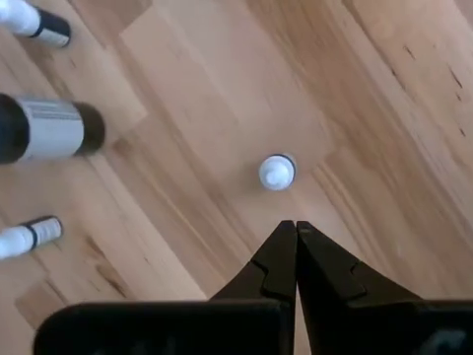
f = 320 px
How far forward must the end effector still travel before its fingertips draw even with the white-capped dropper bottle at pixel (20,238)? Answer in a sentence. The forward distance from the fingertips along the approach axis to the white-capped dropper bottle at pixel (20,238) is 7.1 cm.
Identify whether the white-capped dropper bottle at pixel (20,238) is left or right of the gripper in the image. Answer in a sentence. In the photo, the white-capped dropper bottle at pixel (20,238) is found to the left of the gripper.
